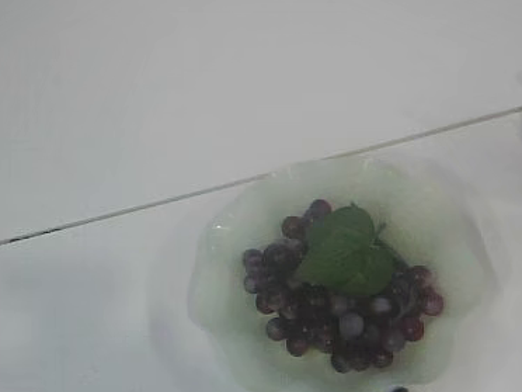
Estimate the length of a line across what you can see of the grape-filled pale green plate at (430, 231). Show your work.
True size: about 22.3 cm
Opposite edges: (199, 241), (459, 319)
Size in the image = sqrt((459 - 199)^2 + (319 - 241)^2) = 271 px
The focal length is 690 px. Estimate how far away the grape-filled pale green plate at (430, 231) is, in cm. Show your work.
Distance from the camera = focal length * true size / size in the image = 690 * 22.3 / 271 = 56.8 cm
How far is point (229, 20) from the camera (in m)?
0.760
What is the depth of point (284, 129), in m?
0.682
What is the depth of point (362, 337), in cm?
52.9
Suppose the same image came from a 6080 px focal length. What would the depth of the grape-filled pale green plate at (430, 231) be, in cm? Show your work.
Distance from the camera = focal length * true size / size in the image = 6080 * 22.3 / 271 = 500.3 cm
